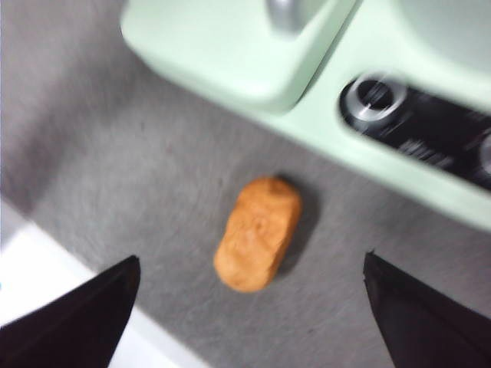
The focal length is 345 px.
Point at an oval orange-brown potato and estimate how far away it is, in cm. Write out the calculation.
Pixel: (259, 234)
Opposite edges: (236, 290), (279, 177)
Apparent size = sqrt((279 - 236)^2 + (290 - 177)^2) = 121 px
True size ≈ 9.4 cm
Distance from the camera = focal length * true size / apparent size = 345 * 9.4 / 121 = 26.8 cm
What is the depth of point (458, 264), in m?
0.26
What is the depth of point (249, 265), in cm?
25.5
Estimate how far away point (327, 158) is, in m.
0.30
